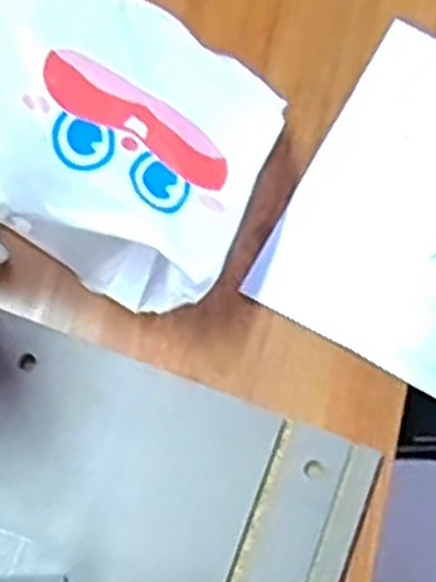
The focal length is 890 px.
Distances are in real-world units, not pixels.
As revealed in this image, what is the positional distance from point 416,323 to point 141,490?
0.27 m

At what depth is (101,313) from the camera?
73.9 centimetres

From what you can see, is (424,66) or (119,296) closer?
(119,296)

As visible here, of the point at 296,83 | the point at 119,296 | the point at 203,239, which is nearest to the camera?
the point at 203,239

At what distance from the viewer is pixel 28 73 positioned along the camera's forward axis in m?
0.63

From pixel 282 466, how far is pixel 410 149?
30.4 centimetres

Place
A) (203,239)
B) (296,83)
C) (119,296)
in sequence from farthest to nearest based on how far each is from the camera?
(296,83) → (119,296) → (203,239)

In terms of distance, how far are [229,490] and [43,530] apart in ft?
0.48

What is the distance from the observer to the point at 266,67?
0.81m

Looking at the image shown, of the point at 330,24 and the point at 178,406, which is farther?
the point at 330,24

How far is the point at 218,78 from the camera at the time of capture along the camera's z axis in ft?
2.37

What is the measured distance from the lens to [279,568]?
656 mm

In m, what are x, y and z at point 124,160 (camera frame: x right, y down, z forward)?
(-0.067, -0.090, 0.643)

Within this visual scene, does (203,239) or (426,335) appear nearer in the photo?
(203,239)

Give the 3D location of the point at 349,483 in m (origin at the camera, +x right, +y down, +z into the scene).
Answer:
(0.102, 0.149, 0.681)

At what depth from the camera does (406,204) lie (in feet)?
2.58

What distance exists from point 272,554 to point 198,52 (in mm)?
391

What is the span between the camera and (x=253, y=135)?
704 millimetres

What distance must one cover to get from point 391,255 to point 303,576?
282mm

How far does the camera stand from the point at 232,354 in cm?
72.4

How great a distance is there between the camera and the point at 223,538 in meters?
0.66

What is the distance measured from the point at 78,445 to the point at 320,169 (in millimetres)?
318

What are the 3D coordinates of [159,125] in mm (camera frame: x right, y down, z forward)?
(-43, -117, 664)
